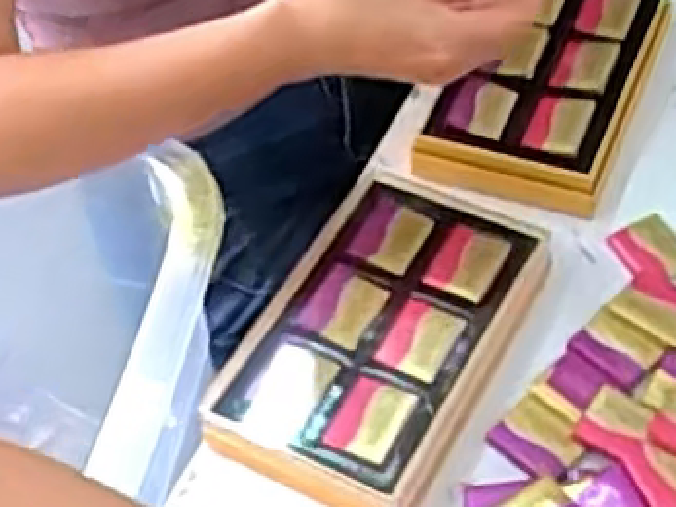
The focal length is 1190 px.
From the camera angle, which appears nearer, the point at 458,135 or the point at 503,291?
the point at 503,291

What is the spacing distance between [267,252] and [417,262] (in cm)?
28.7

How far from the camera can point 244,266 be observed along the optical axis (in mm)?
874

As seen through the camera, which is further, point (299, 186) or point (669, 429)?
point (299, 186)

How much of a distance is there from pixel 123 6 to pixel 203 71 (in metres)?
0.257

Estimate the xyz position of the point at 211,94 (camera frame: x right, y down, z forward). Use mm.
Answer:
(-62, -78, 581)

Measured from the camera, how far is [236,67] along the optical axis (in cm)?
56.8

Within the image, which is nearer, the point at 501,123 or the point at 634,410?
the point at 634,410

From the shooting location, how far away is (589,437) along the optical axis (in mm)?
555

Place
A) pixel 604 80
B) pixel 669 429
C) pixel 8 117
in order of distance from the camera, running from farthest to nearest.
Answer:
pixel 604 80
pixel 8 117
pixel 669 429

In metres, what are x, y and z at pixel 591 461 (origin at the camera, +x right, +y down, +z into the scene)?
(0.116, 0.095, 0.549)

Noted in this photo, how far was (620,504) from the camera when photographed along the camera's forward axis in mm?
526

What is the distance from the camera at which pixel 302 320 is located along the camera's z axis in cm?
58.9

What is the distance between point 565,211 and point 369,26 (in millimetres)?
168

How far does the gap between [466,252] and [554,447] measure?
10.5 cm

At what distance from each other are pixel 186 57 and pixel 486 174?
0.601 feet

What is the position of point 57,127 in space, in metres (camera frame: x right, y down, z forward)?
(-0.144, -0.064, 0.608)

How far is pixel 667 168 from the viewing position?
660mm

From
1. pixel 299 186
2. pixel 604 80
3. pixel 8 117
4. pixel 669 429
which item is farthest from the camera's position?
pixel 299 186

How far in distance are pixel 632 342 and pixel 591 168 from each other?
0.329ft

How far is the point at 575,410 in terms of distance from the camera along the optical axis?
22.24 inches

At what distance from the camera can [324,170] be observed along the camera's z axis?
2.938ft

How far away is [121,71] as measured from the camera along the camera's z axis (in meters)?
0.583
